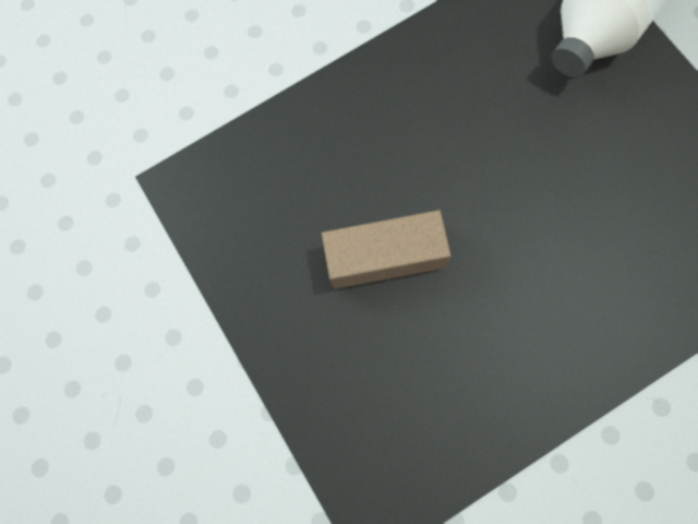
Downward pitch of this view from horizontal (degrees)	76°
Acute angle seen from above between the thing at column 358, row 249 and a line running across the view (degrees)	10°
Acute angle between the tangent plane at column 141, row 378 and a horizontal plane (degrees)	0°
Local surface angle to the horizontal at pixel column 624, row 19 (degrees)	48°
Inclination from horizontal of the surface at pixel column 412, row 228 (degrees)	0°
